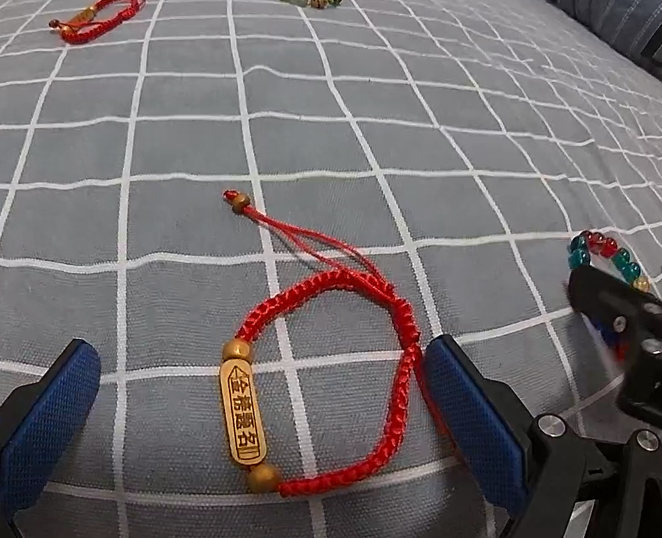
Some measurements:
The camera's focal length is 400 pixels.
what is distance between the surface at (69, 151) and the bed at (329, 101)
[1] 12.0 cm
[2] 7.4 cm
1

How far from the camera would you say the bed at (329, 101) is?
[1] 26.4 cm
[2] 12.4 cm
[3] 38.6 cm
[4] 18.1 cm
4

From this vantage point, how far off is the surface at (63, 217)?
[1] 23.9 cm
[2] 16.7 cm
[3] 11.6 cm
[4] 8.1 cm
3

the depth at the surface at (198, 385)?
[1] 5.1 cm
[2] 9.8 cm
2

Which is farther away in this picture, the surface at (69, 151) or the surface at (74, 44)?
[1] the surface at (69, 151)
[2] the surface at (74, 44)
2

Out of the surface at (69, 182) and the surface at (323, 119), which one is the farther away?
[1] the surface at (323, 119)
[2] the surface at (69, 182)
1

What distance is the surface at (238, 451) from the camera at?
[1] 2.1 cm
[2] 8.8 cm
[3] 17.9 cm
[4] 4.3 cm
2

